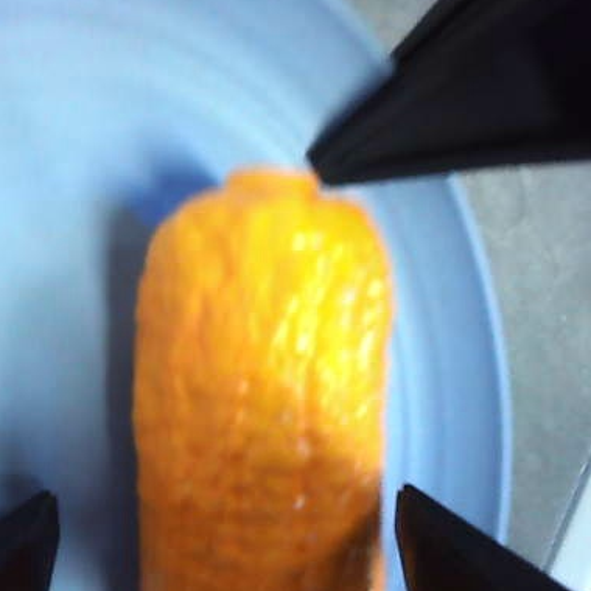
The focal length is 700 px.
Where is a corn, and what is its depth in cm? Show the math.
Location: (257, 462)
Opposite edges: (134, 436), (383, 445)
Apparent size = sqrt((383 - 134)^2 + (445 - 436)^2) = 249 px
Physical size: about 4.2 cm
Depth = focal length * physical size / apparent size = 700 * 4.2 / 249 = 11.8 cm
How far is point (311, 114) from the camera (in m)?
0.175
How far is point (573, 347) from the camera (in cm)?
37.8
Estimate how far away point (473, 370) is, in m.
0.250
